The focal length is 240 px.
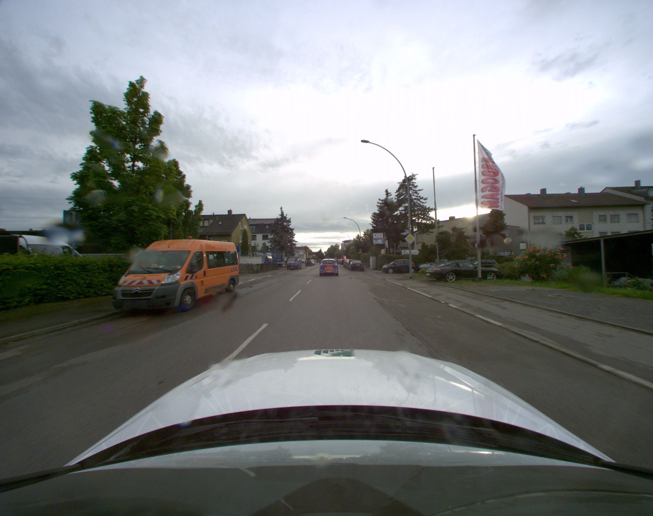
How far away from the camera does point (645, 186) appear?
43221mm

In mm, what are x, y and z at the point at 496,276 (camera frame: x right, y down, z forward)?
(9560, 1123, 14107)

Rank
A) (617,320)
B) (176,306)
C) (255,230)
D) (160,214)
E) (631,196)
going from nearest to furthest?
1. (617,320)
2. (176,306)
3. (160,214)
4. (631,196)
5. (255,230)

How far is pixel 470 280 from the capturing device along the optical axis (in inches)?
522

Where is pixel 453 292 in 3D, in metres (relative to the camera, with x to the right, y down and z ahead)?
(5.17, 1.50, 10.28)

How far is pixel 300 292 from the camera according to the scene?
11.3 meters

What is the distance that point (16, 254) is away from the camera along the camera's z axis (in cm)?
785

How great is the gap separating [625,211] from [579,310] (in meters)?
51.5

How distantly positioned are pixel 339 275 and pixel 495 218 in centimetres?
2093

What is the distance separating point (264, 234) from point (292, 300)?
55.0 meters

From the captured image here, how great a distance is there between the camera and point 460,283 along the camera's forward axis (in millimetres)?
12953

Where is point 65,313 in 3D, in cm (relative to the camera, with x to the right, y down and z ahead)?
(-816, 171, 750)

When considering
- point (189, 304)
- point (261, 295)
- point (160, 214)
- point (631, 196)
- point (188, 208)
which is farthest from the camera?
point (631, 196)

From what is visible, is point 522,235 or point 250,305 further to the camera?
point 522,235

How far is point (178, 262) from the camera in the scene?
8.10 metres

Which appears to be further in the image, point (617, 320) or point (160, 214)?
point (160, 214)

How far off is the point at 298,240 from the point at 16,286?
45.7m

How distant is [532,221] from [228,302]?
46.5 m

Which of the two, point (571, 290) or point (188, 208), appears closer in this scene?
point (571, 290)

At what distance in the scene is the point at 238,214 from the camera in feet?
167

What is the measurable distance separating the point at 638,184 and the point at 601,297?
5663 cm

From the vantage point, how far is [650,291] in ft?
30.7

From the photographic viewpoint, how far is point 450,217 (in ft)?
128
